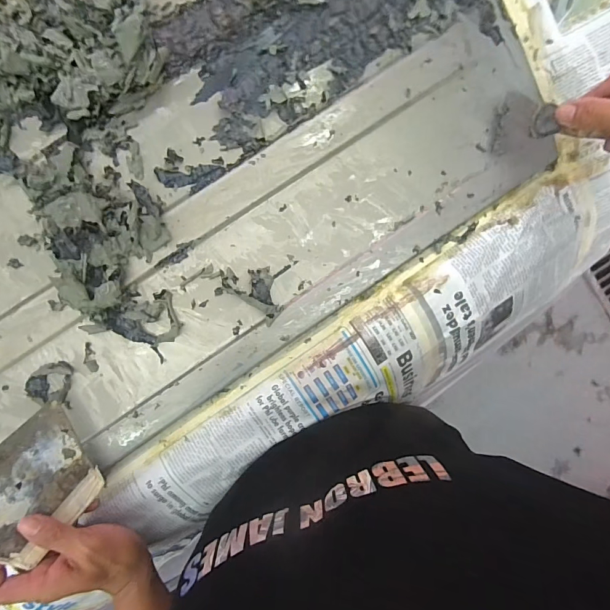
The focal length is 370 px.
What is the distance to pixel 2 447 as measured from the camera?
0.30m

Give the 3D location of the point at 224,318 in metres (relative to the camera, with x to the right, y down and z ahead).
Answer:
(-0.088, 0.017, 0.398)

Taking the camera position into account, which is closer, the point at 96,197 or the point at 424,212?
the point at 96,197

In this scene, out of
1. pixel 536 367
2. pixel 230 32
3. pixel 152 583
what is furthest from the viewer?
pixel 536 367

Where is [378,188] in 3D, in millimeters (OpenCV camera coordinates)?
(79, -124, 429)

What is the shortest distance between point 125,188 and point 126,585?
0.39 metres

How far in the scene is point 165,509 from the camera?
0.38m

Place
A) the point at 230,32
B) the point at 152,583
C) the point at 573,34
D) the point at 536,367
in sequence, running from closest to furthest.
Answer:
the point at 152,583 → the point at 230,32 → the point at 573,34 → the point at 536,367

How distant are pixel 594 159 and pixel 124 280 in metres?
0.54

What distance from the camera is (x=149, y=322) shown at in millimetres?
381

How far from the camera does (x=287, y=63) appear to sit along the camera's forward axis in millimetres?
416

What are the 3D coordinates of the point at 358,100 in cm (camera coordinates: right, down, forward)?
(5.5, -21.3, 42.3)

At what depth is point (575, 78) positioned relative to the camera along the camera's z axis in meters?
0.46

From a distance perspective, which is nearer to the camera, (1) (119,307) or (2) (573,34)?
(1) (119,307)

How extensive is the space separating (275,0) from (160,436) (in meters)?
0.47

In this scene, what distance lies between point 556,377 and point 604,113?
1932 mm

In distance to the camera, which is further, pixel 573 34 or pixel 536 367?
pixel 536 367

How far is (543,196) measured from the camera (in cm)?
45.0

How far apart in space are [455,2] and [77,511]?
0.65m

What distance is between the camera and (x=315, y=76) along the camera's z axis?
420 millimetres

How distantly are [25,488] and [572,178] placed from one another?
656 millimetres

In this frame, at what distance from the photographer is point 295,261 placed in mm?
413

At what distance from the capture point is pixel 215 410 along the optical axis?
1.313 ft
